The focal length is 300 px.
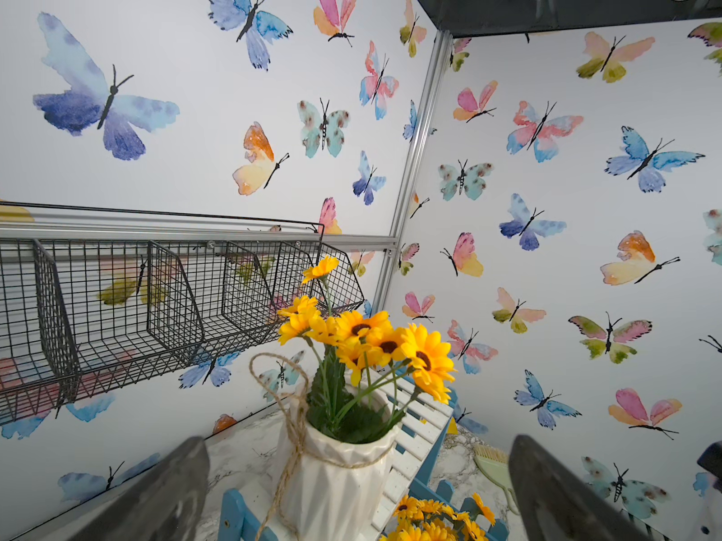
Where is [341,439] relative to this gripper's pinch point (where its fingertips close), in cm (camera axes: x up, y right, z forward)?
(-6.2, -1.2, 12.1)

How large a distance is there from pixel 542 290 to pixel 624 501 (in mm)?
484

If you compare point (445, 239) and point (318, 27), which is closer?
point (318, 27)

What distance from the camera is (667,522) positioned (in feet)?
2.212

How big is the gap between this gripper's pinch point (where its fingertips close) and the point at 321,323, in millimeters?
129

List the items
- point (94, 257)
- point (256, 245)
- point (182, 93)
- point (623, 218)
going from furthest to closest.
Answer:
point (623, 218)
point (256, 245)
point (182, 93)
point (94, 257)

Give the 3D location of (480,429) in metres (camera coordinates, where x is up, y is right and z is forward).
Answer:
(-0.433, 0.345, 0.884)

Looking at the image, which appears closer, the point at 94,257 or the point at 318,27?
the point at 94,257

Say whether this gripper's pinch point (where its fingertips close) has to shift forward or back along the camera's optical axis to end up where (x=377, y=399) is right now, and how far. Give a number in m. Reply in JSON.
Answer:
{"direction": "forward", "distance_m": 0.121}

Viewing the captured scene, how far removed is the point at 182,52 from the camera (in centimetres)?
39.9

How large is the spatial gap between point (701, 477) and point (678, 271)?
40.3cm

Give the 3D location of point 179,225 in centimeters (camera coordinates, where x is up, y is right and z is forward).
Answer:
(6.3, -27.2, 44.9)

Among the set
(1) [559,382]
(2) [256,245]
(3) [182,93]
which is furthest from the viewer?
(1) [559,382]

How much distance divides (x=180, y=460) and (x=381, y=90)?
2.642 ft

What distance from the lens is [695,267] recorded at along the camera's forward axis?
24.83 inches

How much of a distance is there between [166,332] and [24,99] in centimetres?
30.4

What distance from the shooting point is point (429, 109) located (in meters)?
0.885

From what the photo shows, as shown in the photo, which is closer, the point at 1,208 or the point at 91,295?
the point at 1,208

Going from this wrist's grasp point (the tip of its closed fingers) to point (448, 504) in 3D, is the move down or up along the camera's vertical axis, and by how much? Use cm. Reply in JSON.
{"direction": "down", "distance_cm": 26.1}

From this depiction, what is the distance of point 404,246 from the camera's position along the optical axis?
0.979 m

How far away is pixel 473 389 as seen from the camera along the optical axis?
890 mm

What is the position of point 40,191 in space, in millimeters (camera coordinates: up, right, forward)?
(81, -352, 326)

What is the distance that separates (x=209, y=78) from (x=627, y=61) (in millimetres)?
833

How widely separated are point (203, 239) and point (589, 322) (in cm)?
83.9

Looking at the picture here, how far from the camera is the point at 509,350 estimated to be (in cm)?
82.9

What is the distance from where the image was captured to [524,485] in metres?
0.086

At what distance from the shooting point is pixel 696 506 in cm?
64.7
